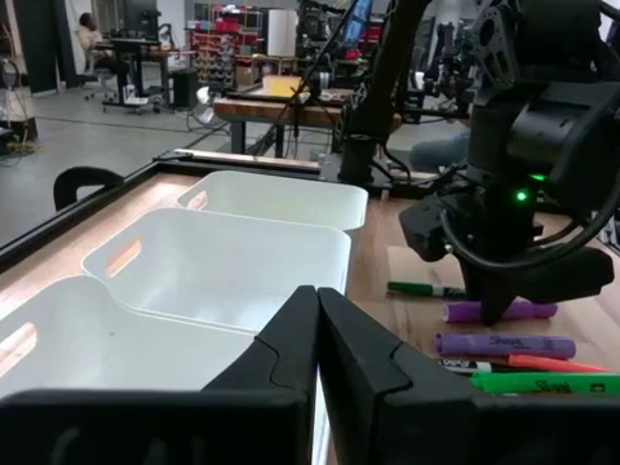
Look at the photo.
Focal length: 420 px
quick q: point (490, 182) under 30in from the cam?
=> yes
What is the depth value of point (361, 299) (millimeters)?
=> 434mm
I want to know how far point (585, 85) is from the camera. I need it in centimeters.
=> 27cm
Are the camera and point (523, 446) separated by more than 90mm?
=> no
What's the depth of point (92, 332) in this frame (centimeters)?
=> 29cm
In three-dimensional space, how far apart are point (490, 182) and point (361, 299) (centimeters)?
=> 17cm
